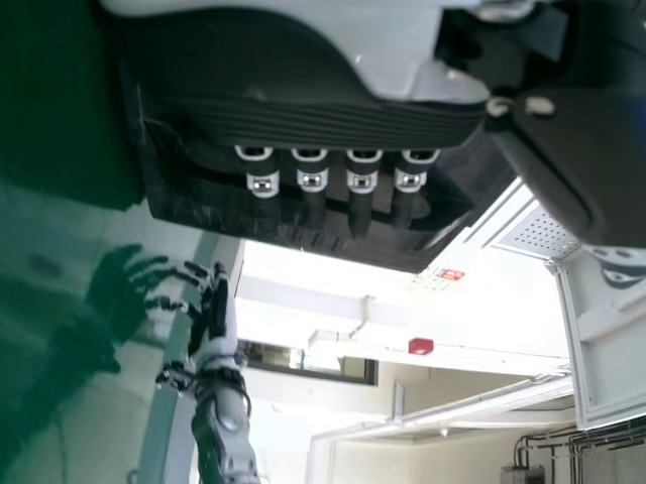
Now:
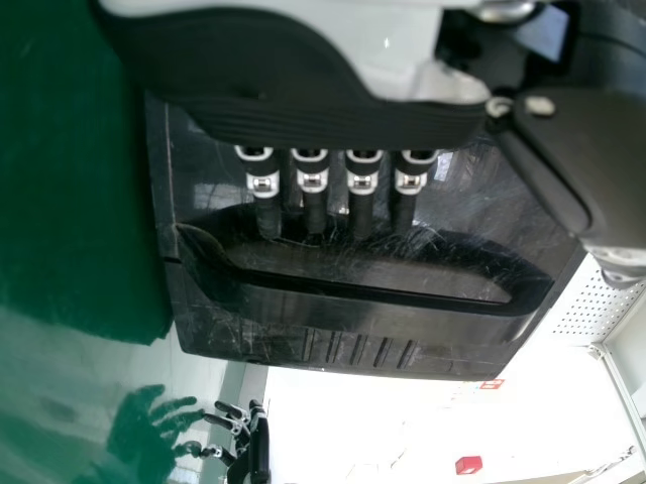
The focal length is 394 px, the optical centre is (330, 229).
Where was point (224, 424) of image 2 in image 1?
[191, 281]
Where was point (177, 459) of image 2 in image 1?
[147, 311]
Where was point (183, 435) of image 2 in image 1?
[153, 290]
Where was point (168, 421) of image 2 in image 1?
[141, 277]
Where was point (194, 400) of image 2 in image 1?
[165, 259]
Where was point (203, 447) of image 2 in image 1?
[171, 301]
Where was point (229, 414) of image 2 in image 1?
[198, 273]
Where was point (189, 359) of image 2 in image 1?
[160, 224]
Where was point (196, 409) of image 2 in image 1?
[167, 268]
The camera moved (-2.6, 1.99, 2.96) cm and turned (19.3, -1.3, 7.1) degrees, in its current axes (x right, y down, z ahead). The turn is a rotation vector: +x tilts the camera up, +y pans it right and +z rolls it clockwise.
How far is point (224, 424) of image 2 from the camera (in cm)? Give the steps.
Match in image 1: (191, 281)
Lens distortion: too large to triangulate
Depth ~ 39.9 cm
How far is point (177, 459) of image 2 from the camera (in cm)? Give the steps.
Match in image 1: (147, 311)
Lens distortion: too large to triangulate
Depth ~ 29.5 cm
